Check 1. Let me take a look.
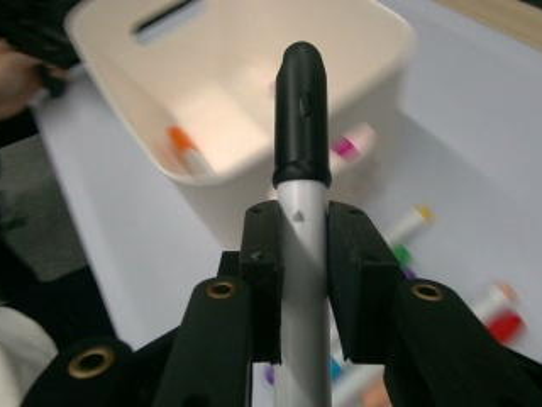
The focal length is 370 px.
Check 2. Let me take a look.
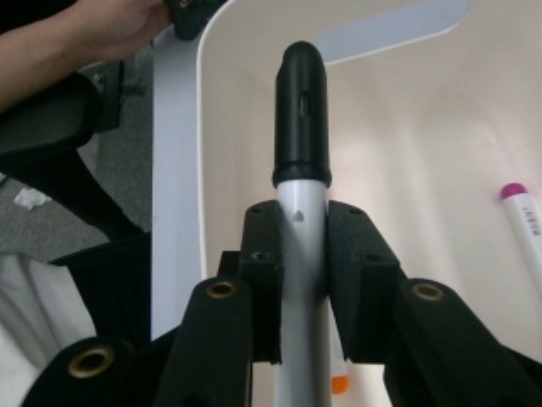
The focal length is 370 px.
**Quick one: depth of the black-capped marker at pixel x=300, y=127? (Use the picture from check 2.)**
11.0 cm or so.

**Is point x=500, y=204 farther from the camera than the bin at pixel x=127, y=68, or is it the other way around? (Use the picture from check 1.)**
I'd go with the bin at pixel x=127, y=68.

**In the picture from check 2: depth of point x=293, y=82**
It's roughly 11.8 cm from the lens.

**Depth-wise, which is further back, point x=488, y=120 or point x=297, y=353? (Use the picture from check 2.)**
It would be point x=488, y=120.

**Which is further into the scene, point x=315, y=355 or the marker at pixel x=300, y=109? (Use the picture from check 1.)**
I'd go with the marker at pixel x=300, y=109.

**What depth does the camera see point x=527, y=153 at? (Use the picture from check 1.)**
I'd estimate 33.1 cm.

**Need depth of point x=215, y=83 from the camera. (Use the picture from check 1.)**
Around 43.9 cm.

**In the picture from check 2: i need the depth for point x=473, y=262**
Depth: 22.8 cm.

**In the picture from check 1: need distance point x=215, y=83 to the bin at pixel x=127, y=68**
I get 10.3 cm.

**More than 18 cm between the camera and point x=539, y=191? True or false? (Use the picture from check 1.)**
True.

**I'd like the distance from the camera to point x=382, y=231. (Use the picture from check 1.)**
Roughly 31.8 cm from the viewpoint.

